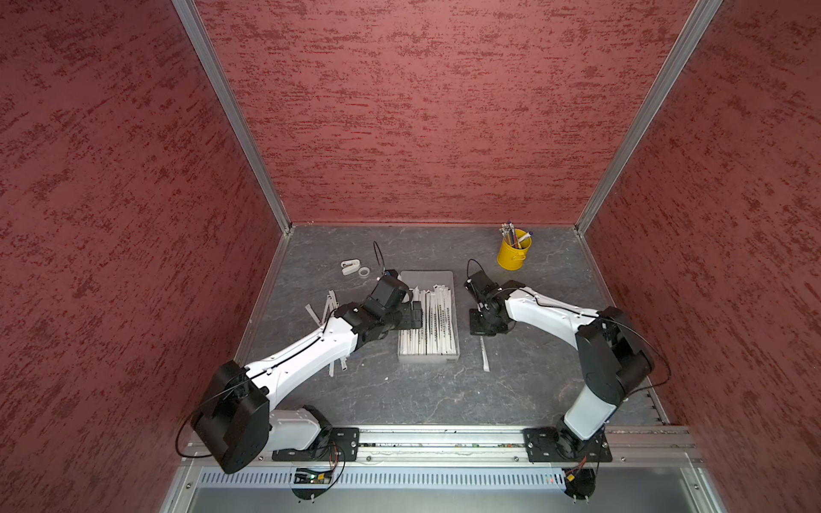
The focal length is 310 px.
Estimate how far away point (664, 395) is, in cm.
85.6
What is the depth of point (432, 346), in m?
0.911
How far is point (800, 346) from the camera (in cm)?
55.1
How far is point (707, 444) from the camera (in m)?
0.726
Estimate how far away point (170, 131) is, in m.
0.692
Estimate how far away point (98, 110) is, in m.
0.536
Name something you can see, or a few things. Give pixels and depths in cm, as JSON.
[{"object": "yellow pen holder cup", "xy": [509, 257], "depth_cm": 105.1}, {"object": "pens in yellow cup", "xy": [506, 230], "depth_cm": 97.7}, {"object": "aluminium front rail", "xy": [664, 444], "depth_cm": 77.5}]
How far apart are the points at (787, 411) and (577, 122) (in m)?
0.808
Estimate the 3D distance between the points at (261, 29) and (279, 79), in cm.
11.4
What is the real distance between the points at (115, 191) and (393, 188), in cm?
74.0
